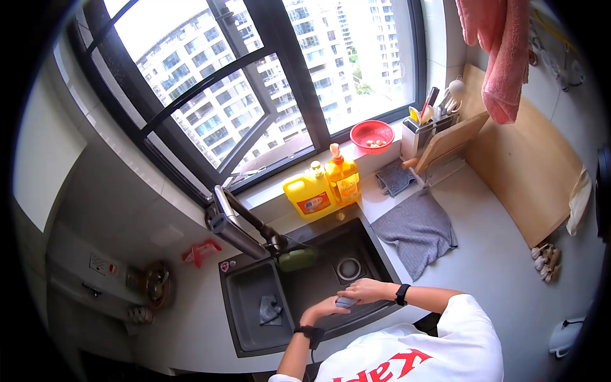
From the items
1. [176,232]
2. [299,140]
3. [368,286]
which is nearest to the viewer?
[368,286]

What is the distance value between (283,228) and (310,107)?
0.461m

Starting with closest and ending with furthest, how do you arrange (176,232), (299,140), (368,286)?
1. (368,286)
2. (176,232)
3. (299,140)

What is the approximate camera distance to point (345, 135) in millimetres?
753

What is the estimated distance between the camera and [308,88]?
0.550 m

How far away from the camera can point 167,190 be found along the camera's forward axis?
56.4cm

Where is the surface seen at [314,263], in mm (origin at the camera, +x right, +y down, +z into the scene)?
(12, 292, 792)

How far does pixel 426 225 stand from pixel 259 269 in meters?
0.674

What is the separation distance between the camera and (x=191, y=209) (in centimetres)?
67.6

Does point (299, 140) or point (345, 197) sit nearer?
point (345, 197)

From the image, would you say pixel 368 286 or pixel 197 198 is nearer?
pixel 368 286

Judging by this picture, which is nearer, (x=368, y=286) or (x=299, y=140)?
(x=368, y=286)

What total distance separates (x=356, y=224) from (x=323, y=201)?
209 mm

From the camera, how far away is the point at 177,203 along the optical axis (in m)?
0.605

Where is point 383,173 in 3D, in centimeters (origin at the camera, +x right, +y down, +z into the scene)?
(29.6, -8.2, 77.4)

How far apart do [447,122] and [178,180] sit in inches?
43.22

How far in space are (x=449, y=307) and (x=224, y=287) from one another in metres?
0.806

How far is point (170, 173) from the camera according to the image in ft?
1.963

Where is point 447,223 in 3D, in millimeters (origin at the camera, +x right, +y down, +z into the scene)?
(492, 109, 583)

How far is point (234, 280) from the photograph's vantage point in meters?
0.750

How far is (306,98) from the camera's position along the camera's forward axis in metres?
0.571

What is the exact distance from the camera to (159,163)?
54.8cm

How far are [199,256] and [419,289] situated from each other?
0.886 meters
